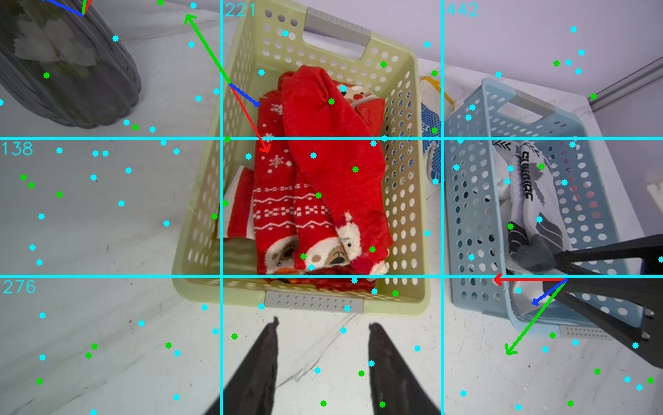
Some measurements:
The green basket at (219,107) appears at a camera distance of 20 centimeters.
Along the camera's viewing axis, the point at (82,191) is 23 centimeters out.
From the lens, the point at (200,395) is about 21 centimeters away.
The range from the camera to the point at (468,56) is 46 centimeters.
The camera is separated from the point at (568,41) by 44 centimeters.
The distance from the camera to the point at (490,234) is 27 centimeters.
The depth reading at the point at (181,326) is 22 centimeters.
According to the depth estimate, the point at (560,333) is 24 centimeters from the camera.
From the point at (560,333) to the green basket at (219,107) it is 39 centimeters.
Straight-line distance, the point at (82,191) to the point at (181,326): 16 centimeters.
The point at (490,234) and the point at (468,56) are 37 centimeters apart.
